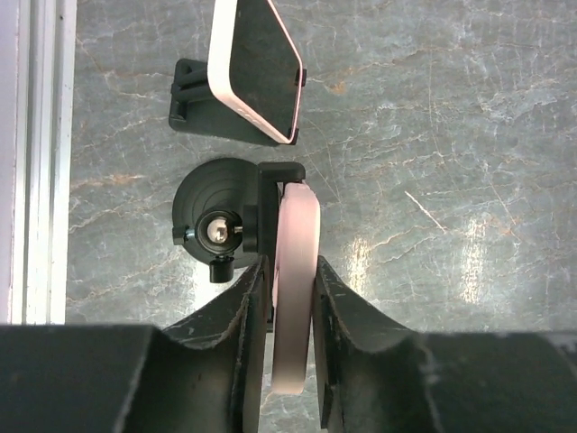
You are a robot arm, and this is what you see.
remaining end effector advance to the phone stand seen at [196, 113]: 22 cm
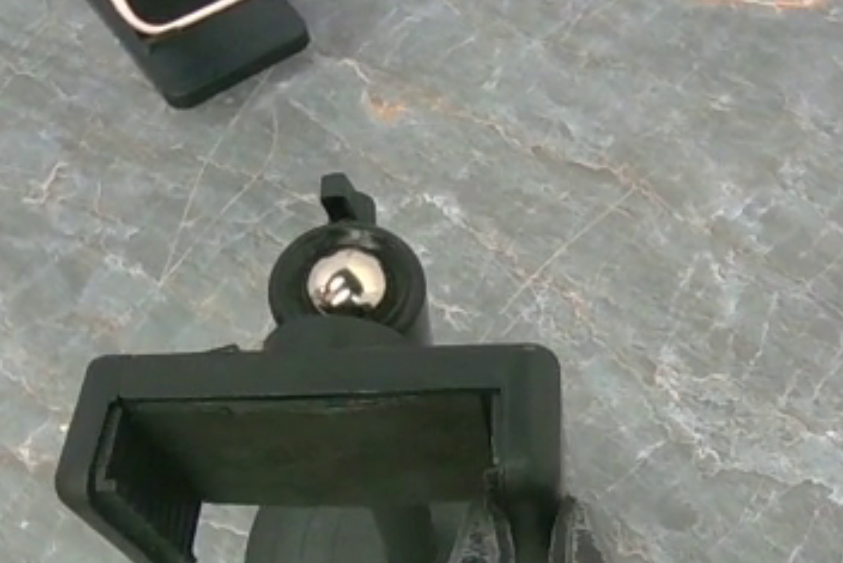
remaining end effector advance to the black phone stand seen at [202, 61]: 29 cm
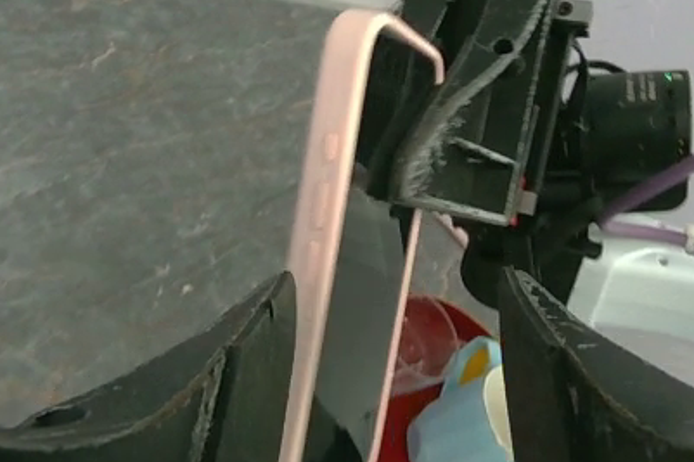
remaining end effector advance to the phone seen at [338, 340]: 1 cm
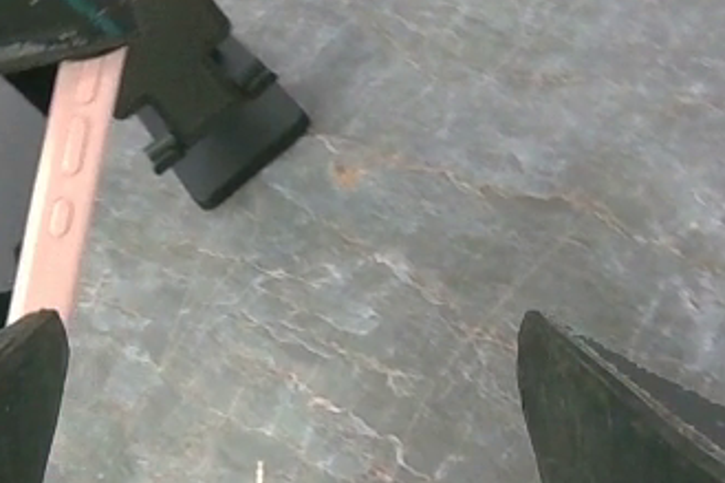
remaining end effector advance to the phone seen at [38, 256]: 2 cm
